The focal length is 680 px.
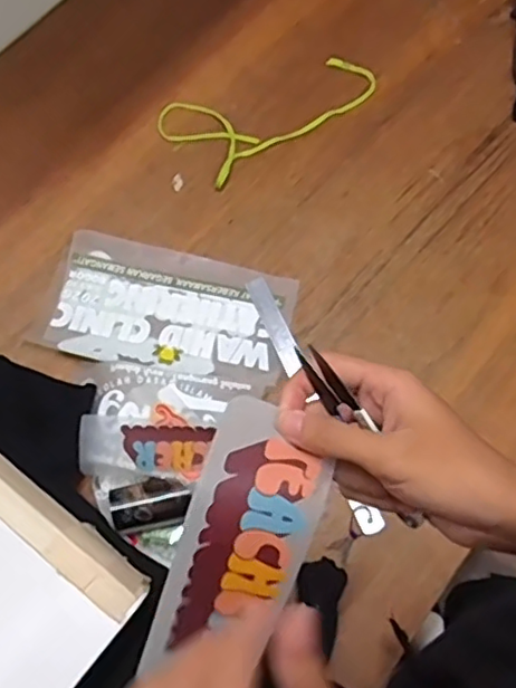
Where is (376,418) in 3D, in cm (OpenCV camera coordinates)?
(6.3, 4.0, 35.7)

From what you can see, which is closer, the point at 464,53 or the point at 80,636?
the point at 80,636

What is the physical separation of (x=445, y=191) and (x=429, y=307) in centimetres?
18.1

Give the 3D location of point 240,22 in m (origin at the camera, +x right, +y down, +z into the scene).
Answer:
(-0.025, -0.473, 1.015)

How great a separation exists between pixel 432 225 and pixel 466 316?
13.9 cm

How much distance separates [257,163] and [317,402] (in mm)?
591

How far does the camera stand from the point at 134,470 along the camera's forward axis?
2.283 feet

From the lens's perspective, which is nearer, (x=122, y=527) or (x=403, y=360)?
(x=122, y=527)

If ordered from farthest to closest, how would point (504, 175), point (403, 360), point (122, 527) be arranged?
point (504, 175) > point (403, 360) > point (122, 527)

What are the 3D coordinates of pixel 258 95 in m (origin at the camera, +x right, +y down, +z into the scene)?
(0.001, -0.350, 0.967)

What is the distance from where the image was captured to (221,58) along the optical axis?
0.993 metres

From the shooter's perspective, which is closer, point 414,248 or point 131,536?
point 131,536

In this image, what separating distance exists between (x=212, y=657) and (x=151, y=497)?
1.421 feet

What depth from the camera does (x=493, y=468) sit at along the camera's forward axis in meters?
0.330

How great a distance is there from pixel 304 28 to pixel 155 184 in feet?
1.117

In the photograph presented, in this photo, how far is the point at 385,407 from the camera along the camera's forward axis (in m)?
0.355

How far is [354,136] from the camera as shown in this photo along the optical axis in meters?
0.914

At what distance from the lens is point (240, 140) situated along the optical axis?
2.999 feet

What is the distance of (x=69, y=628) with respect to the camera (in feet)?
1.770

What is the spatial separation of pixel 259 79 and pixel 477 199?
13.83 inches

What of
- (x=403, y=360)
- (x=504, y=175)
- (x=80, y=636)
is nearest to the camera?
(x=80, y=636)

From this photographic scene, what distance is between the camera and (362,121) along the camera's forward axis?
3.039 feet

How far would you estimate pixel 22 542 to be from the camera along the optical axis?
0.565 m
